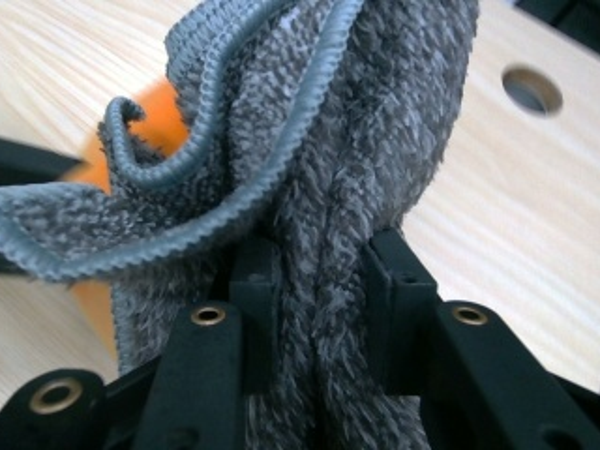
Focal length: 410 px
- Estimate depth: point <60, 124>. (in cm)
- 22.2 cm
- I need to know if point <134, 77> is closer than 10 cm to the camera. (yes/no)
- no
- Could you estimate how far point <377, 263> is from the camera? (in cm)
- 8.2 cm
- Tell me how far into the scene point <267, 165> sits, measured from the camera. (in cm)
- 8.3 cm
- What's the range from the camera to point <490, 104>? (in cm)
- 30.2 cm
